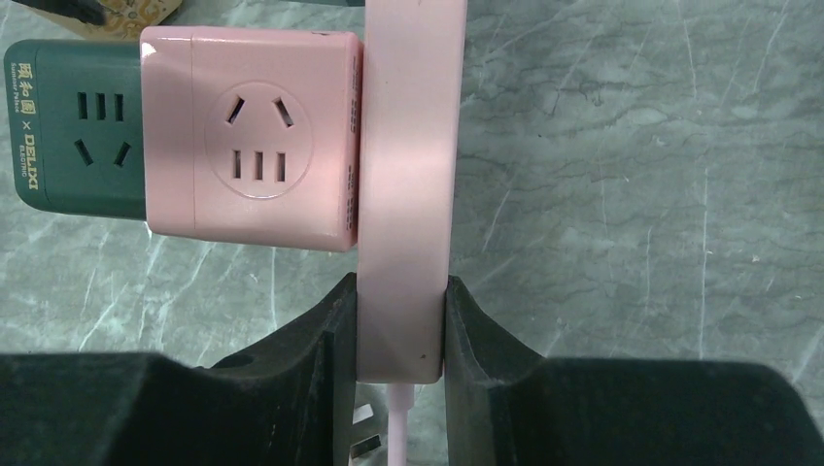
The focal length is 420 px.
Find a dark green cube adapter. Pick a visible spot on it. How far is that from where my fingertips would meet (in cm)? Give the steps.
Where the fingertips would meet: pixel (403, 284), depth ≈ 14.9 cm
Dark green cube adapter: pixel (73, 78), depth ≈ 12.6 cm
Forward = object depth - fingertip depth = 12.6 - 14.9 = -2.3 cm
Right of the fingertips ≈ -9.9 cm
Down from the fingertips ≈ -6.5 cm
Total distance = sqrt(forward^2 + right^2 + down^2) = sqrt((-2.3)^2 + (-9.9)^2 + (-6.5)^2) = 12.1 cm
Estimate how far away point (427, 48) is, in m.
0.112
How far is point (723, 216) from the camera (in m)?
0.182
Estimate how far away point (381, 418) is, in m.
0.209
